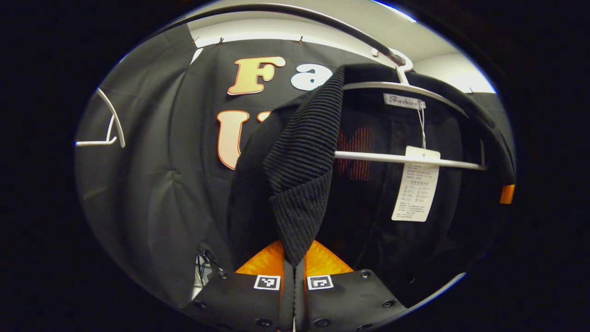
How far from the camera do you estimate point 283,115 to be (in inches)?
5.77

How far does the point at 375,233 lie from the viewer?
125mm

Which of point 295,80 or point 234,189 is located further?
point 295,80

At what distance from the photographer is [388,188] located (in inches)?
4.69

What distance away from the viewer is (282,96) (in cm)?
61.6

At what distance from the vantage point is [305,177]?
0.313 ft

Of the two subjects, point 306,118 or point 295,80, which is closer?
point 306,118

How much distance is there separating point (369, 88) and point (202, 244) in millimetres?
966

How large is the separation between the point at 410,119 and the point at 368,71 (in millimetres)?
73

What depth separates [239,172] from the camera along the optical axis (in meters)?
0.15

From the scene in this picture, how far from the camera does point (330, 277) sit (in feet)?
0.20

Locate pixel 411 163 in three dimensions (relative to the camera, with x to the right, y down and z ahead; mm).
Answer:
(110, -5, 106)

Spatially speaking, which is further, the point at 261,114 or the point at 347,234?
the point at 261,114

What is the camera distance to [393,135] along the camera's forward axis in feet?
0.39

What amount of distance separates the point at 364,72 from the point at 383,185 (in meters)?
0.14

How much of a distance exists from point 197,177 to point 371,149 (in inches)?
29.23

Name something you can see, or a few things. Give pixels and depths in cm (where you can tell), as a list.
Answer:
- white hanger (405, 159)
- black garment (299, 175): 9.6 cm

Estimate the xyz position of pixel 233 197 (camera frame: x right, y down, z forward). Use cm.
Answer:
(-7.1, 3.8, 15.9)
